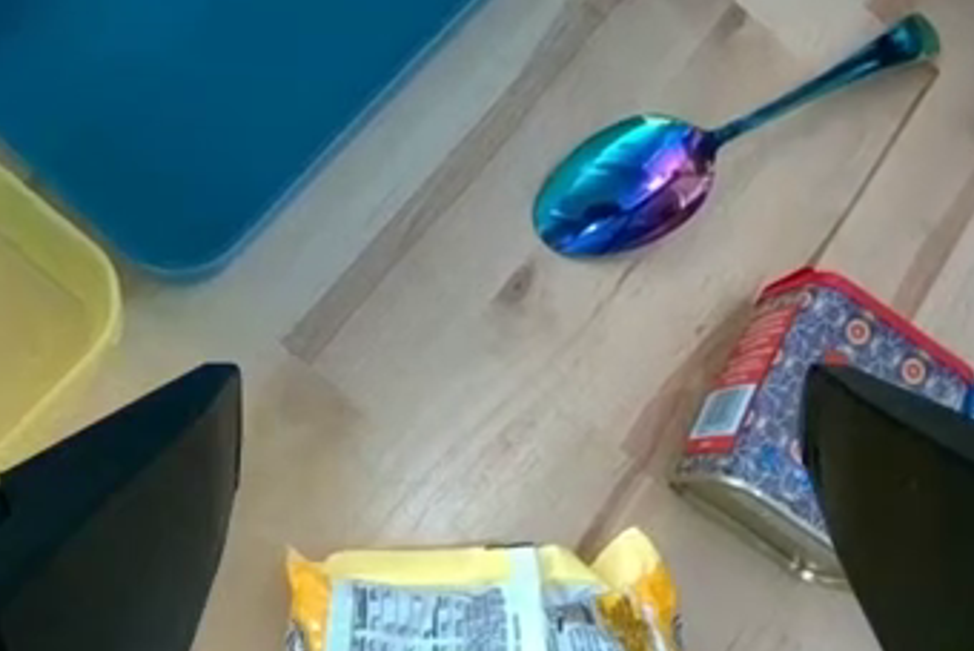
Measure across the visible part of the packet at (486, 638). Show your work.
Physical size ≈ 11.4 cm
Edge pixels: (287, 638), (680, 638)
Size in pixels = 680 − 287 = 393 px
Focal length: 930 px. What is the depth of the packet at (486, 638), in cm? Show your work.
Distance = focal length × physical size ÷ size in pixels = 930 × 11.4 ÷ 393 = 27.0 cm
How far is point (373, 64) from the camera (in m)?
0.328
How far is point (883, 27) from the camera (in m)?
0.387
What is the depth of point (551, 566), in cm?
27.6
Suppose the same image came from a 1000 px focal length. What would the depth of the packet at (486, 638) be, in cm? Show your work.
Distance = focal length × physical size ÷ size in pixels = 1000 × 11.4 ÷ 393 = 29.0 cm
